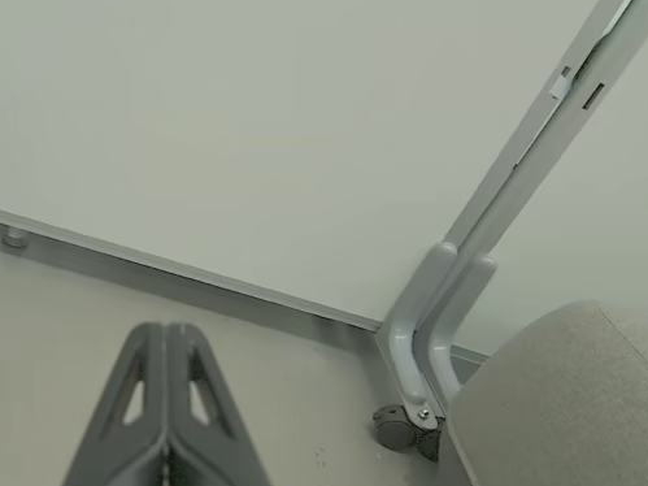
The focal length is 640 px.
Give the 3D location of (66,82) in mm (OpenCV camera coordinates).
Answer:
(-310, -202, 756)

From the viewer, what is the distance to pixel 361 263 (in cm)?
98.2

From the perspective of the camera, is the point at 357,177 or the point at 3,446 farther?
the point at 357,177

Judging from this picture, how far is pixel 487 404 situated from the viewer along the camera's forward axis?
0.777 metres

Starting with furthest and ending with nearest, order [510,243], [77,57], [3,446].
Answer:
[510,243]
[77,57]
[3,446]

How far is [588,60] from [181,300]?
2.016 ft

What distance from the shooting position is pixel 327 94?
33.28 inches

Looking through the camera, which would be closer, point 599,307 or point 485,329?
point 599,307

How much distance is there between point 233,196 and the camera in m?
0.885

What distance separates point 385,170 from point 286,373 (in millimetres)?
314

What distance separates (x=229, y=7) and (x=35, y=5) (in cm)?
22.5

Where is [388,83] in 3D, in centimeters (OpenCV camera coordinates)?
(7.4, -19.4, 85.7)

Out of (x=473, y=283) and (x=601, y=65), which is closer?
(x=601, y=65)

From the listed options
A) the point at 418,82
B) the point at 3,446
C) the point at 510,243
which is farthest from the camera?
the point at 510,243

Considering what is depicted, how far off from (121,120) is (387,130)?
34.1 centimetres

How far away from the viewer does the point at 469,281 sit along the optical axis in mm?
1018

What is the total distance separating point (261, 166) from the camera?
2.863 feet

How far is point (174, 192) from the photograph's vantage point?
2.826ft

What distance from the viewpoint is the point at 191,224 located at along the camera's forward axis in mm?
892

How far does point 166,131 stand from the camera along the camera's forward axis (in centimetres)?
81.9

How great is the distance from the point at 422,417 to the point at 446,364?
0.461 ft

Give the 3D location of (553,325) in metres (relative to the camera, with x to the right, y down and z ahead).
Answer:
(0.240, 0.091, 0.766)

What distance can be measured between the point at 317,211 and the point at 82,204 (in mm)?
326
